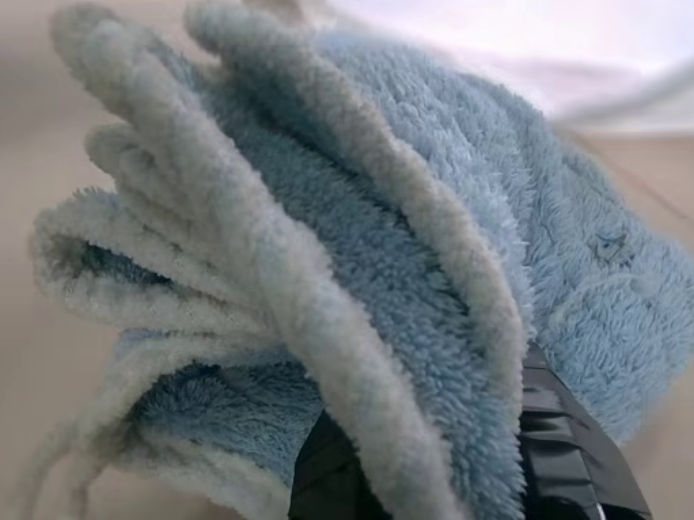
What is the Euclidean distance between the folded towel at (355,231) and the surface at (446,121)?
around 1.2 inches
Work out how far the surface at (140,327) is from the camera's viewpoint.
around 3.2 inches
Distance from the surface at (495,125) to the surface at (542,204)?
around 0.7 inches
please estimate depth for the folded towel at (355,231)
around 2.4 inches
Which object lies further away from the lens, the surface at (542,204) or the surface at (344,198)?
the surface at (542,204)
